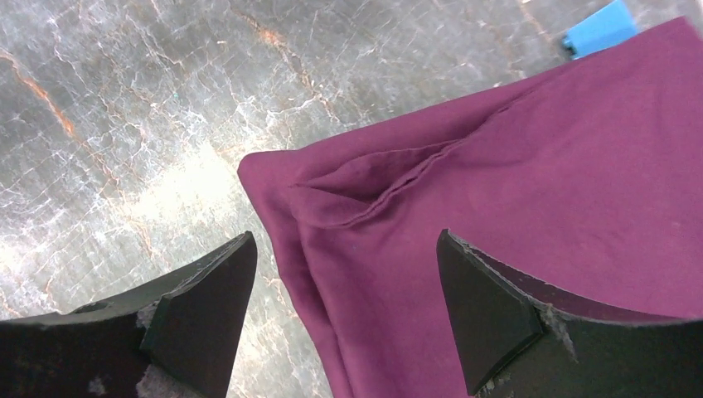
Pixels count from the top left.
The surface at <46, 30> appears at a camera distance of 27.3 cm.
The surface at <521, 318> is at a depth of 7.7 cm.
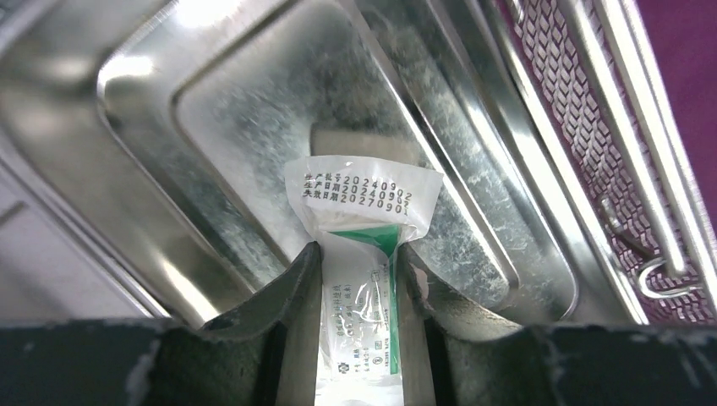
The surface at <268, 380> appears at a camera distance of 5.8 cm.
The surface at <130, 298> is at a depth of 13.9 cm.
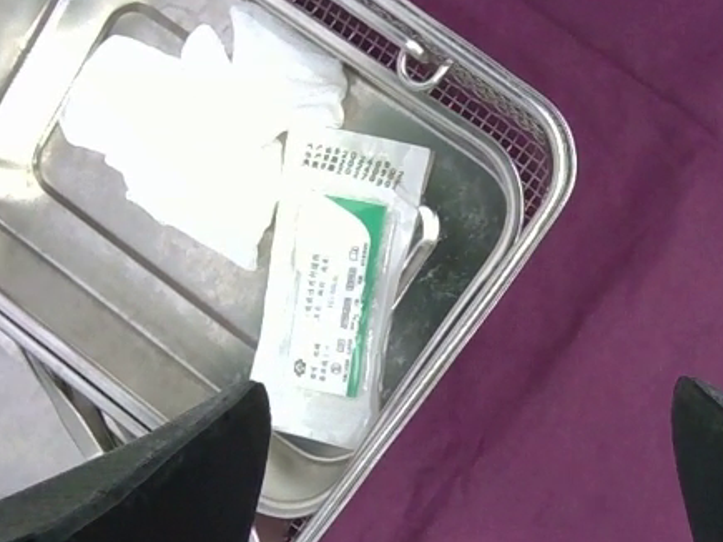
The surface at <619, 441> appears at a camera distance of 27.3 cm.
The surface at <178, 115> is at a depth of 31.8 cm.
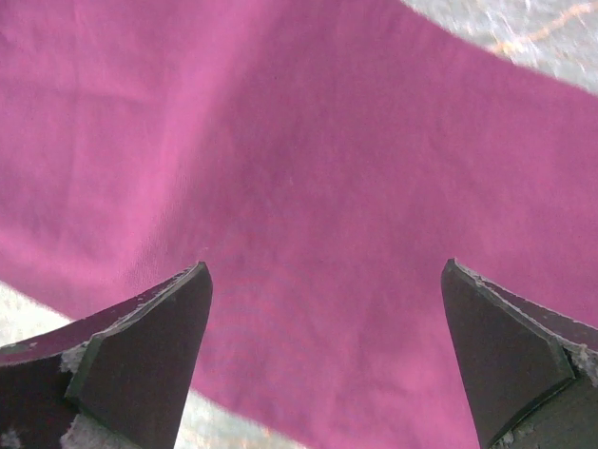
The surface at <591, 412> appears at a camera distance of 6.1 cm.
The surface at <28, 71> is at a depth of 26.1 cm.
